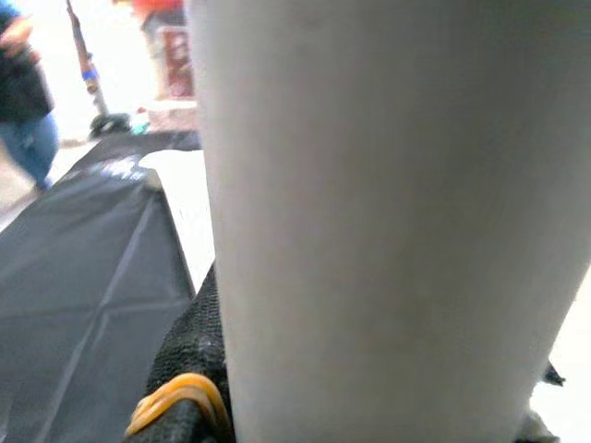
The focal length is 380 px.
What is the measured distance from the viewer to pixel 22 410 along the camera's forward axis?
21.4 centimetres

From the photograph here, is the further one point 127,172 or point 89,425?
point 127,172

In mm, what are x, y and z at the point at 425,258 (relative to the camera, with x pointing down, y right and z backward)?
(5, 15, -42)

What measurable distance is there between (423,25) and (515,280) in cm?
3.1

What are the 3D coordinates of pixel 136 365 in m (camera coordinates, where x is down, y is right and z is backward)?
(0.097, -0.105, -0.242)

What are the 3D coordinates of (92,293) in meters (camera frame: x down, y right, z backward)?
(0.063, -0.167, -0.304)

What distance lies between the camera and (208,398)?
0.062 metres

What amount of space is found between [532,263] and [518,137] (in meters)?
0.016

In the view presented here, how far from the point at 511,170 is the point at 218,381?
0.179 ft

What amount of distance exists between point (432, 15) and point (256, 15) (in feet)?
0.056

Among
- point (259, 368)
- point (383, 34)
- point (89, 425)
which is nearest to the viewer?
point (383, 34)

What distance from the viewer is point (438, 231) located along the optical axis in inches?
1.61

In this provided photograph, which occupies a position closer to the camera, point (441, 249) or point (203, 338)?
point (441, 249)

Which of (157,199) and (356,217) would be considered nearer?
(356,217)

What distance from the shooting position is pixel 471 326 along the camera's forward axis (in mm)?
47

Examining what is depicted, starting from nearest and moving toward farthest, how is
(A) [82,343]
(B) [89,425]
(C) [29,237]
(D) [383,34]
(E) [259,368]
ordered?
(D) [383,34]
(E) [259,368]
(B) [89,425]
(A) [82,343]
(C) [29,237]

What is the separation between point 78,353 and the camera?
9.82 inches

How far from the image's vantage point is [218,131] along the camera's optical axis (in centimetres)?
4.7

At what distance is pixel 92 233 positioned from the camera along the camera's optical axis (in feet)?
1.275

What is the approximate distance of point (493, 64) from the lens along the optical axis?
35mm

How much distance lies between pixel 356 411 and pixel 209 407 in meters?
0.025

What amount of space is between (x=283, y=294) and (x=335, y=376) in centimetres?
1.4

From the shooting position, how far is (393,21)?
0.034 meters
